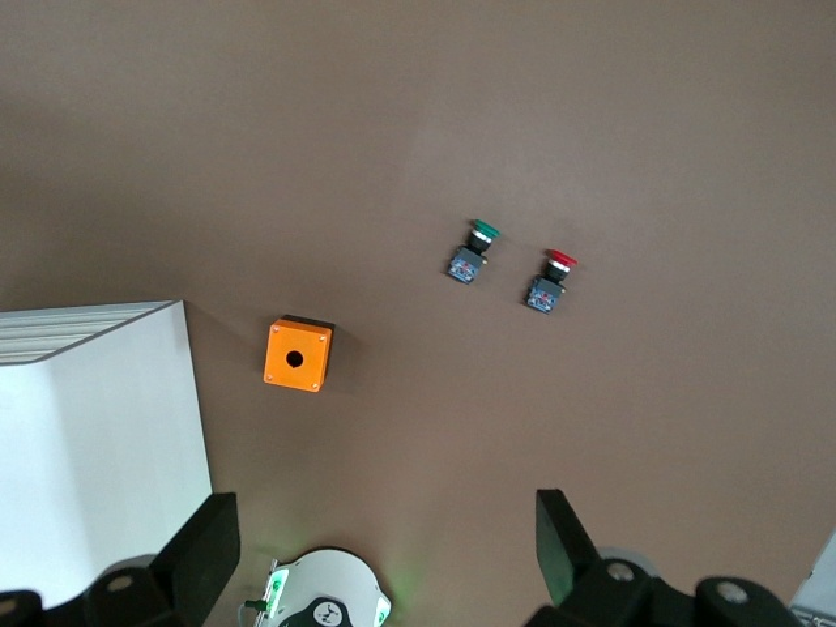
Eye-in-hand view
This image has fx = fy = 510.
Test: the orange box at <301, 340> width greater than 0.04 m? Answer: yes
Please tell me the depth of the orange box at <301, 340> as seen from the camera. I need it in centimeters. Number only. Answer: 63.7
